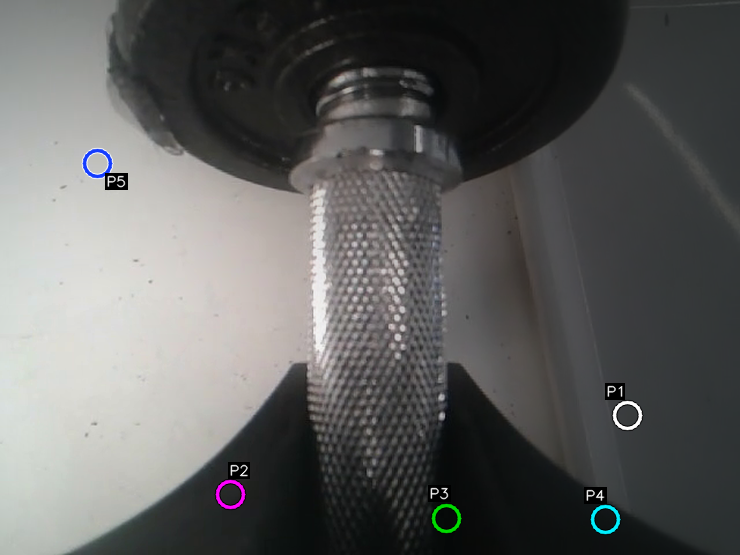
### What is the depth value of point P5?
15.9 centimetres.

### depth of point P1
17.8 centimetres.

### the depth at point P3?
9.0 centimetres.

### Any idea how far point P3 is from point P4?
3.2 centimetres.

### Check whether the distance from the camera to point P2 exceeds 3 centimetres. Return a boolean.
True

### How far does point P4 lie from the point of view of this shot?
6.3 centimetres.

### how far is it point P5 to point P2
12.0 centimetres.

